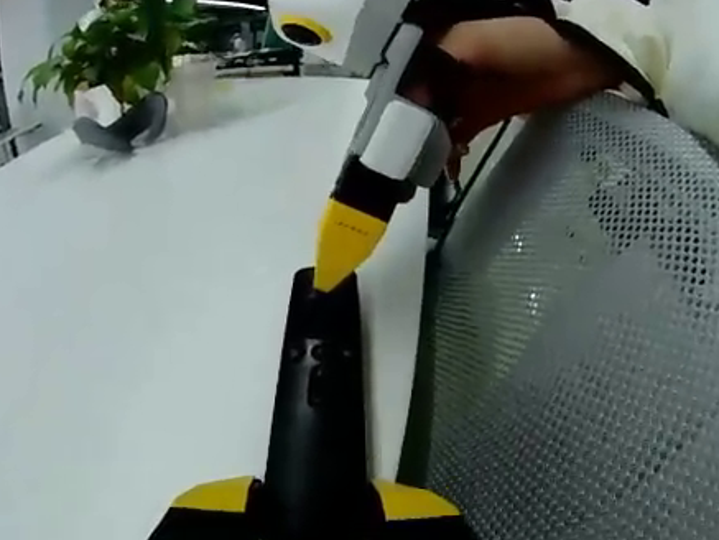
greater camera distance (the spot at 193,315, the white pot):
The white pot.
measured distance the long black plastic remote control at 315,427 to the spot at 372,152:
0.105 m.
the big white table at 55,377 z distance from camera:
0.133 m.
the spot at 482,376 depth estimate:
0.145 m.
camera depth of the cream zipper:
No cream zipper in this image.
